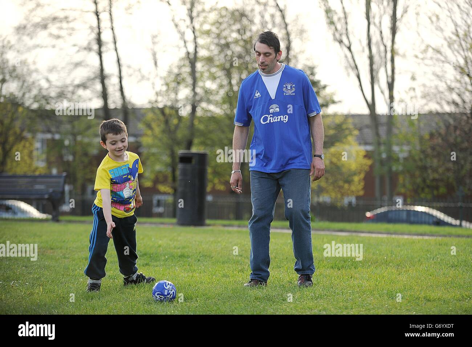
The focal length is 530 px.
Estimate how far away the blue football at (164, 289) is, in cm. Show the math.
Edge pixels: (152, 291), (176, 291)
Physical size ≈ 21.1 cm
Apparent size = 176 - 152 = 24 px
Depth = focal length × physical size / apparent size = 530 × 21.1 / 24 = 466.0 cm
